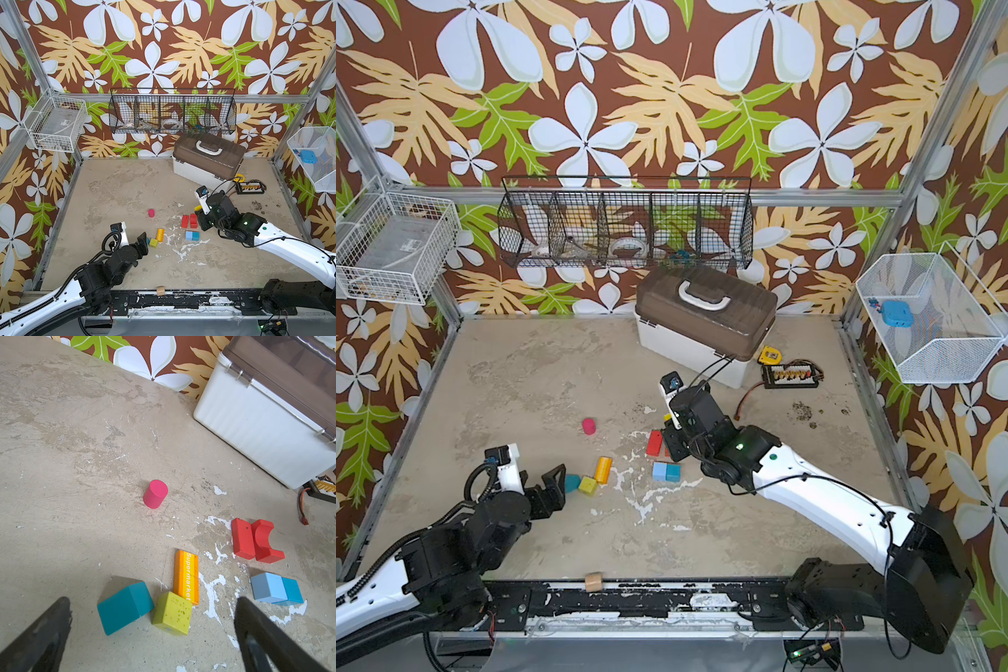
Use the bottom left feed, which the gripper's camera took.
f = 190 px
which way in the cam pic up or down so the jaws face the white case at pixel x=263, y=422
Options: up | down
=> up
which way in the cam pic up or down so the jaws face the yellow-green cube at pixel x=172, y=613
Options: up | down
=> down
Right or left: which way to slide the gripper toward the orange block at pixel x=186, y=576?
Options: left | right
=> right
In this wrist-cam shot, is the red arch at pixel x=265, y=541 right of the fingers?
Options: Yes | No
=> Yes
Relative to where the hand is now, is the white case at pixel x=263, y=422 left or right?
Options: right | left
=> right
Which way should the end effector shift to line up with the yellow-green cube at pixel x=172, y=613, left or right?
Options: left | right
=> right
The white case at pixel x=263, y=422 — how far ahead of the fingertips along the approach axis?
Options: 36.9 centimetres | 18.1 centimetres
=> 36.9 centimetres
